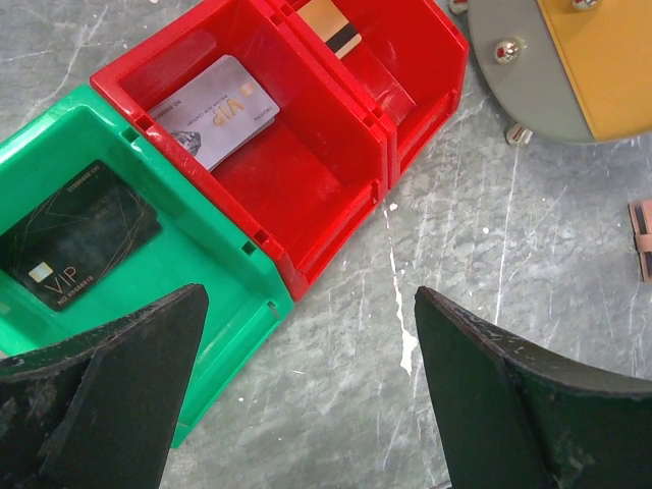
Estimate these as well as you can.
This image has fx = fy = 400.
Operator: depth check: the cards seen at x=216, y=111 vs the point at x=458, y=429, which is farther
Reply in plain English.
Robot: My answer is the cards seen at x=216, y=111.
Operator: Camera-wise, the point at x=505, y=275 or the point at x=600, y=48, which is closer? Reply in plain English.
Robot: The point at x=600, y=48, it seems.
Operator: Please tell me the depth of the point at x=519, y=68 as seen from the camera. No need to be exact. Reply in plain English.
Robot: It's about 37 cm away.
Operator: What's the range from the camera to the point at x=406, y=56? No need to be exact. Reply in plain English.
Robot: I'd say 36 cm.
